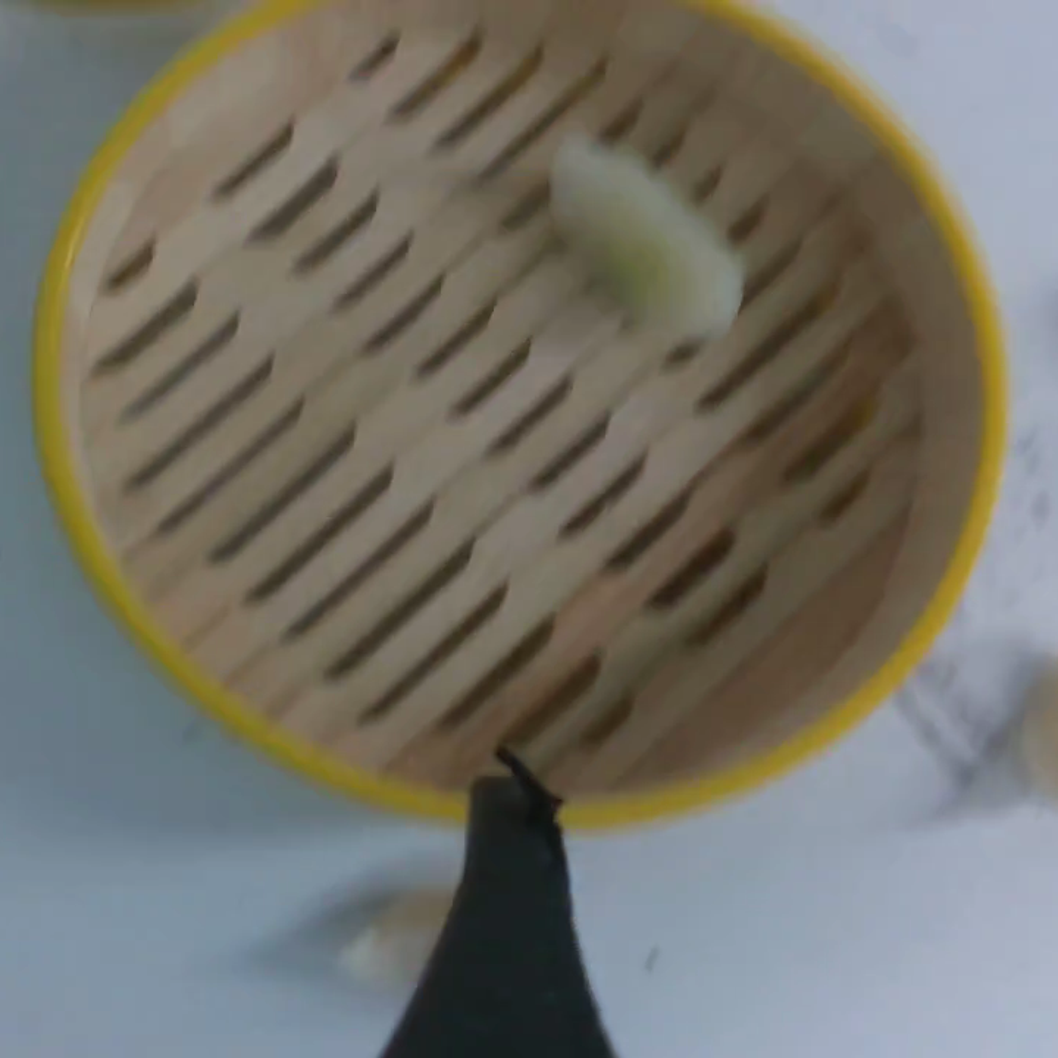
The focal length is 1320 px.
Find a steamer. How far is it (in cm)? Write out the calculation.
Pixel: (77, 443)
Edges: (38, 414), (1007, 414)
Span in pixels = 1007 - 38 = 969 px
Physical span ≈ 22.3 cm
Depth = focal length * physical span / span in pixels = 1320 * 22.3 / 969 = 30.4 cm
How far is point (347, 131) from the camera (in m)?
0.348
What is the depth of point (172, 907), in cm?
34.8
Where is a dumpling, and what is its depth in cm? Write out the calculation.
Pixel: (644, 253)
Edges: (555, 155), (729, 329)
Span in pixels = sqrt((729 - 555)^2 + (329 - 155)^2) = 246 px
Physical span ≈ 6.4 cm
Depth = focal length * physical span / span in pixels = 1320 * 6.4 / 246 = 34.3 cm
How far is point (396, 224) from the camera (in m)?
0.348
